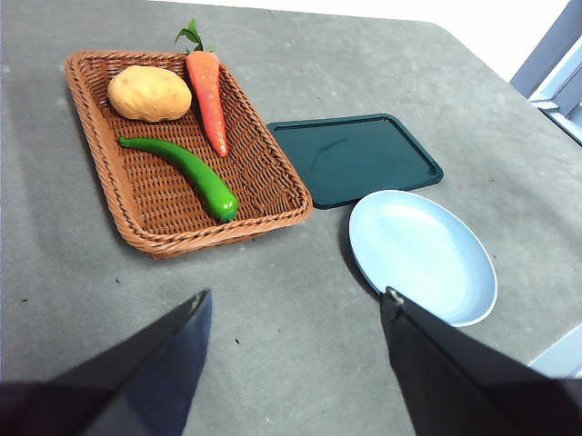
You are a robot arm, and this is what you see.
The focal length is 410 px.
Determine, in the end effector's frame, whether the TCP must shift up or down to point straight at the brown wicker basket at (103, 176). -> down
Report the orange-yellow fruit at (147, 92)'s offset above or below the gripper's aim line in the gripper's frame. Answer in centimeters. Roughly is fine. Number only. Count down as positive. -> -4
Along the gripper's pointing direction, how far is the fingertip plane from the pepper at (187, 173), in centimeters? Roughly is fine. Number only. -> 32
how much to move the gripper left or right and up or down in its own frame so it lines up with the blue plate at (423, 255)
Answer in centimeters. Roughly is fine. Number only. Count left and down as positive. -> -16, 16
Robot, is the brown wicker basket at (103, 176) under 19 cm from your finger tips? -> No
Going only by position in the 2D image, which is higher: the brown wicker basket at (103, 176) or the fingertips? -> The brown wicker basket at (103, 176)
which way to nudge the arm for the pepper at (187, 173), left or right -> left
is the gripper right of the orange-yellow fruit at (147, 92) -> Yes
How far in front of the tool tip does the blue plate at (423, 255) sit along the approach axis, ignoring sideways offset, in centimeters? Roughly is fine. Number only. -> 37
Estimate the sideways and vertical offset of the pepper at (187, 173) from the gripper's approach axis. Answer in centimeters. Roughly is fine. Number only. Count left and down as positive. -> 12, 4
